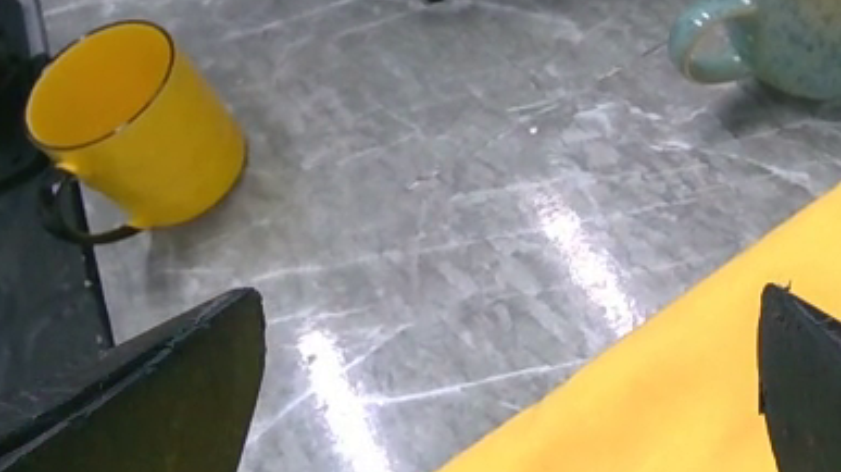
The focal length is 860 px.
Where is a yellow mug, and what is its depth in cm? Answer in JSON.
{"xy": [168, 148], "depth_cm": 44.7}
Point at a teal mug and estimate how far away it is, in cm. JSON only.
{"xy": [831, 7], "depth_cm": 37.2}
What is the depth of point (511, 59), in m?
0.504
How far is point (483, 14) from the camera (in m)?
0.531
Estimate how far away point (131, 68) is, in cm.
48.2
